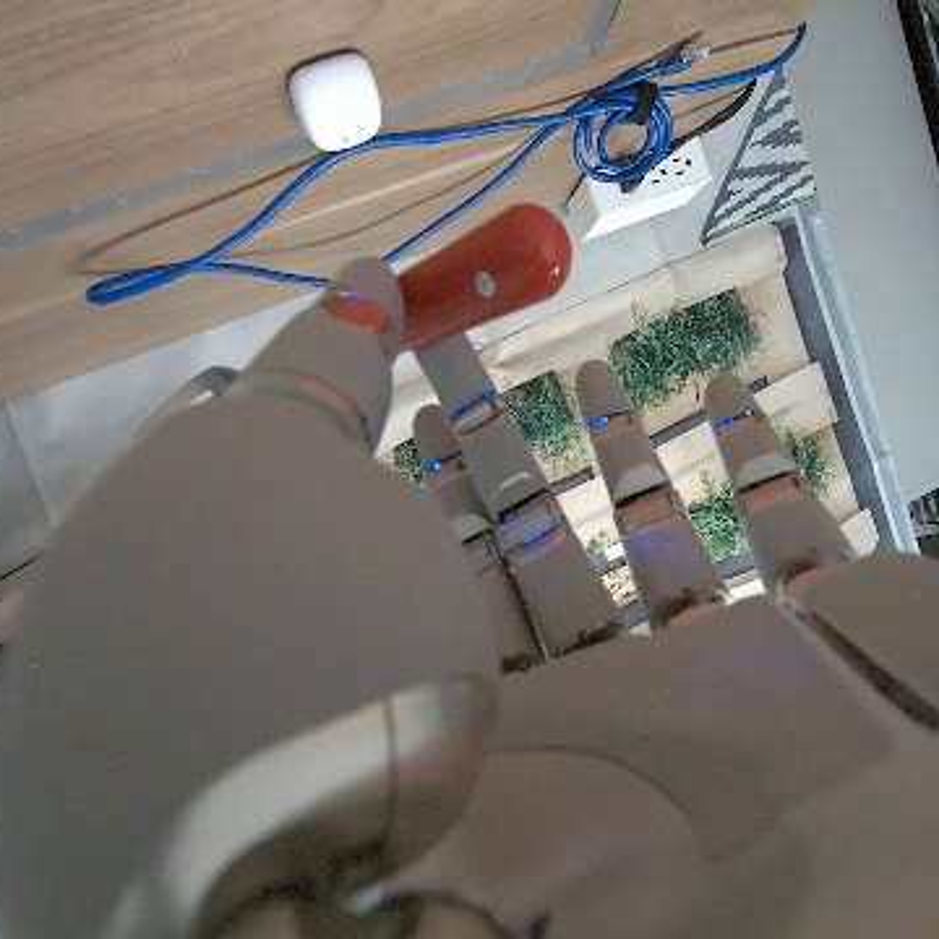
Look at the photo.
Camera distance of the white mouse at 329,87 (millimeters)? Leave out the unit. 306
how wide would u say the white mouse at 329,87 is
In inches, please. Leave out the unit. 1.8
